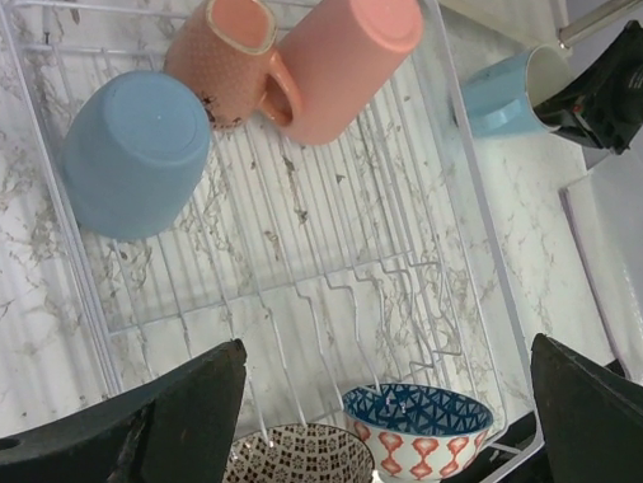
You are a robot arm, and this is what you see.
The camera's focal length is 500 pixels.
If this photo were placed immediately to the left of another photo, would the salmon-pink mug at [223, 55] be closer to the join than to this photo's outer edge?
Answer:
no
Scanning the image from left to right, would you reach the light-blue cup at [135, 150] after or before the gripper?
Answer:
before
If the gripper sweeps from the far right of the camera view to the far left, does it pass the salmon-pink mug after or before passing its current position?
Answer:
after
Tearing strips off a print of this image starting at its top, which of the salmon-pink mug or the light-blue cup is torn away first?
Answer:
the salmon-pink mug
